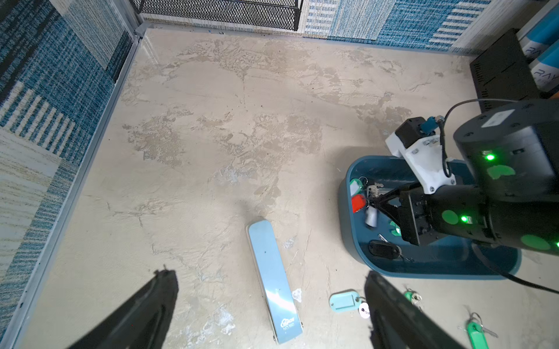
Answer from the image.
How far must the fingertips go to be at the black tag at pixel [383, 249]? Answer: That's about 30.3 centimetres.
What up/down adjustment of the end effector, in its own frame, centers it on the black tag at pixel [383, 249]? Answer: Go 16.8 centimetres down.
